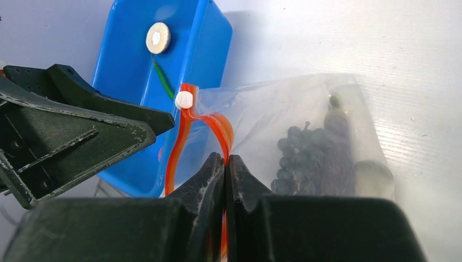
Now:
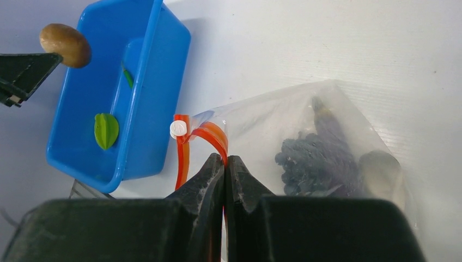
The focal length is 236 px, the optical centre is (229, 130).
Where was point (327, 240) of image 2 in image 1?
on the gripper
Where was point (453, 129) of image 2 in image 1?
out of view
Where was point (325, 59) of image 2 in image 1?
[403, 63]
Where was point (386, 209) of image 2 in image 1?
on the gripper
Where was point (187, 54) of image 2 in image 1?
[228, 51]
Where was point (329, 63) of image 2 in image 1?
[409, 69]
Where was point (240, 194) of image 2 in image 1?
on the gripper
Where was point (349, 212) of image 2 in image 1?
on the gripper
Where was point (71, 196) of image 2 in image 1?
[96, 193]
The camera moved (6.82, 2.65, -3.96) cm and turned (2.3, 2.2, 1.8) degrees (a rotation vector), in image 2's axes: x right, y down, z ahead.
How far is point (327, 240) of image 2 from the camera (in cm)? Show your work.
Match in image 1: it moves with the camera, so can't triangulate
Estimated depth ≈ 3.0 cm
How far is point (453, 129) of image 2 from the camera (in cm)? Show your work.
Match in image 1: out of view, so can't triangulate
Estimated depth ≈ 26.7 cm
